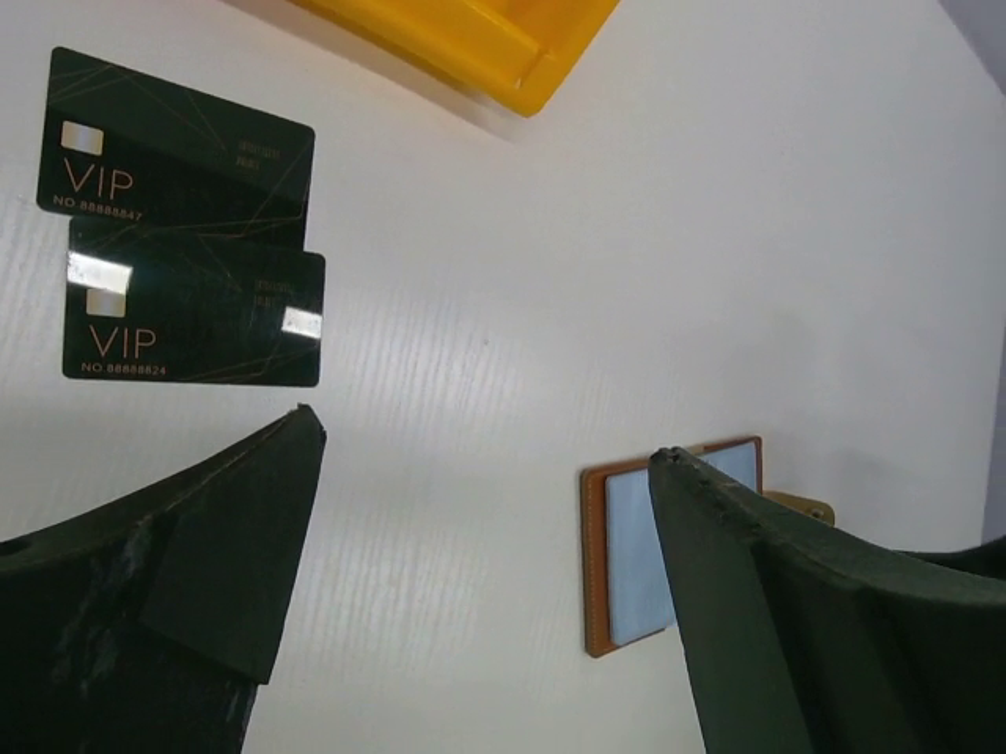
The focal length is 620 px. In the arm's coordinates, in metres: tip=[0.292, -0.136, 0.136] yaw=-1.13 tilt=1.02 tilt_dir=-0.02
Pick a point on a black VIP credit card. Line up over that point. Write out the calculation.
Black VIP credit card: pixel (148, 150)
Going straight down, the gripper lands at: (319, 430)
Gap right in the image ~ -0.060 m
Gap up in the image ~ 0.100 m
Image right, in the arm's axes = (cos(yaw), sin(yaw)) = (cos(-1.13), sin(-1.13)) = (0.427, -0.904)
Image up, in the arm's axes = (-sin(yaw), cos(yaw)) = (0.904, 0.427)
Move = gap right * image right + gap up * image up = -0.060 * (0.427, -0.904) + 0.100 * (0.904, 0.427) = (0.065, 0.097) m
Goal = tip + move = (0.292, -0.136) + (0.065, 0.097) = (0.357, -0.039) m
Length of the move = sqrt(0.065**2 + 0.097**2) = 0.117 m
Lined up already (within 0.02 m)? 0.117 >= 0.02, so no
